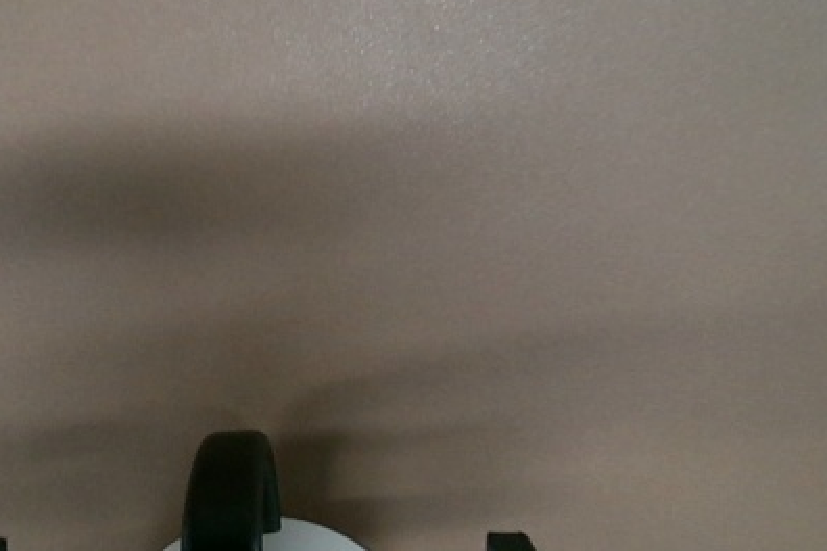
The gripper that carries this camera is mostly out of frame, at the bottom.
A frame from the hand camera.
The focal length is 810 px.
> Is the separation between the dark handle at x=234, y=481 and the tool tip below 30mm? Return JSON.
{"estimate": true}
